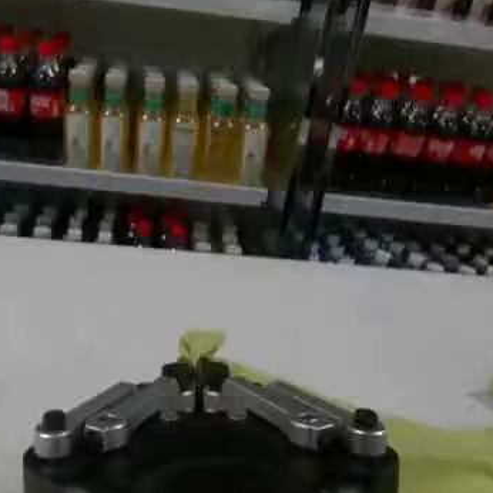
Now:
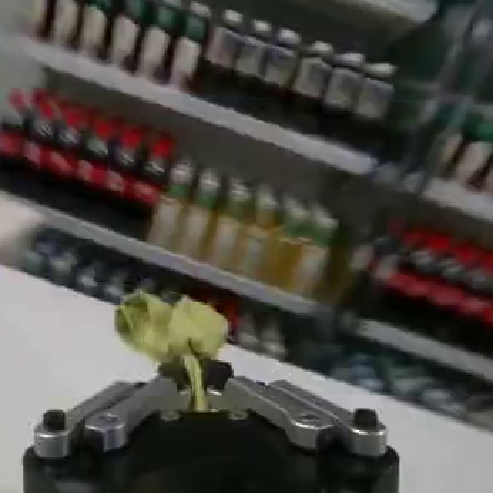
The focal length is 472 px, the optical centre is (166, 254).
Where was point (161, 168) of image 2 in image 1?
[55, 73]
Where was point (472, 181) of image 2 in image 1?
[418, 2]
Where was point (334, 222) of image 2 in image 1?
[268, 91]
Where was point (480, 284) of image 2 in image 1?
[445, 124]
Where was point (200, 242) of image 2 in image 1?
[122, 151]
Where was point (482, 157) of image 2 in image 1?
out of view
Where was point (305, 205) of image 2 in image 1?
[234, 78]
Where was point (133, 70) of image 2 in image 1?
out of view
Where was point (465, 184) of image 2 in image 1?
[410, 8]
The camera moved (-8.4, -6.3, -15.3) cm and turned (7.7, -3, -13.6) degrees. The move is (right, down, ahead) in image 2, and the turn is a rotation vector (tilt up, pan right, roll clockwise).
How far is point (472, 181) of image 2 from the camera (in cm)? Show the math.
Same point in image 1: (418, 2)
Lens distortion: small
Corrected for the turn = (418, 2) rotated by (-7.7, 3, 13.6) degrees = (481, 137)
Shift in y = 137 - 181 = -44 px
Pixels from centre = 137 - 254 = -117 px
Depth = (focal length × move down - pixels from centre × move ahead) / shift = (472 × (-6.3) - (-117) × (-15.3)) / (-44) = (-2973.6 - 1790.1) / (-44) = -4763.7 / (-44) = 108.3 cm
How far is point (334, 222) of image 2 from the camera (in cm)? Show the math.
Same point in image 1: (268, 91)
Lens distortion: small
Corrected for the turn = (268, 91) rotated by (-7.7, 3, 13.6) degrees = (318, 187)
Shift in y = 187 - 222 = -35 px
Pixels from centre = 187 - 254 = -67 px
Depth = (focal length × move down - pixels from centre × move ahead) / shift = (472 × (-6.3) - (-67) × (-15.3)) / (-35) = (-2973.6 - 1025.1) / (-35) = -3998.7 / (-35) = 114.2 cm
